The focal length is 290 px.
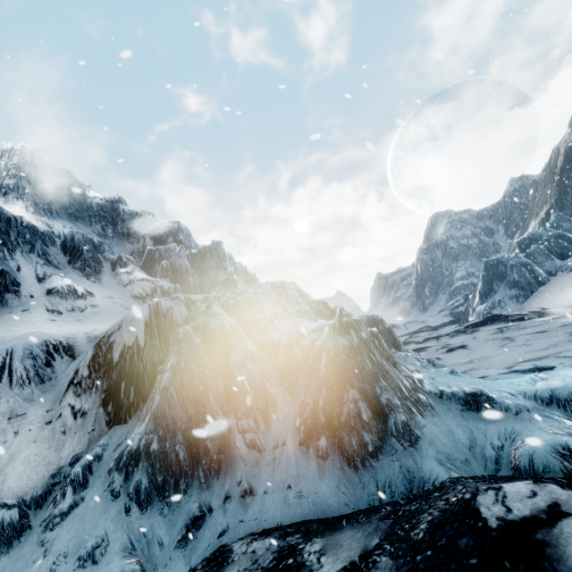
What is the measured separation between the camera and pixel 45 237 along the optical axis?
21.2m

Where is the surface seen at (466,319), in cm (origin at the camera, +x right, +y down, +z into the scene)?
(2486, 460, 3928)

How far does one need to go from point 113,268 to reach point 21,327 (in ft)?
36.4

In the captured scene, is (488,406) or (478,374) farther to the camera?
(478,374)

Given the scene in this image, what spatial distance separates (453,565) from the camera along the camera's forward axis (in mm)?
2186

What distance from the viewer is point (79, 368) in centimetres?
705

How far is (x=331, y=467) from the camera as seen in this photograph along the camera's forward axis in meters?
4.95

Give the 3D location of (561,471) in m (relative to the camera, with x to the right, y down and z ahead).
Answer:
(3.57, 2.40, 3.70)

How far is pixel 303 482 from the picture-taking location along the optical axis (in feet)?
15.8

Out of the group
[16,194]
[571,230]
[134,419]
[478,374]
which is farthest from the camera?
[571,230]

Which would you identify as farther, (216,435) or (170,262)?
(170,262)

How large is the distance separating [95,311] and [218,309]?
11.4 m

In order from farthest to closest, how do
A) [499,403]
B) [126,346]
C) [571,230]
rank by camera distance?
[571,230], [126,346], [499,403]

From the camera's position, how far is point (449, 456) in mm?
4676

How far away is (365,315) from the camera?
11.0 metres

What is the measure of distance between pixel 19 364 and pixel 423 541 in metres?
9.64

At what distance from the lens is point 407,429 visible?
16.7ft

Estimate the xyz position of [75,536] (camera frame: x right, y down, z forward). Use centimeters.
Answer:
(-326, 388, 443)

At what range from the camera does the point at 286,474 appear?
502cm

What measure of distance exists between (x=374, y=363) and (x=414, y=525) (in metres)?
3.49

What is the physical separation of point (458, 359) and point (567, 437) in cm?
1146

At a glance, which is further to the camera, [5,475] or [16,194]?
[16,194]

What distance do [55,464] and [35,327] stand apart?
8828 mm
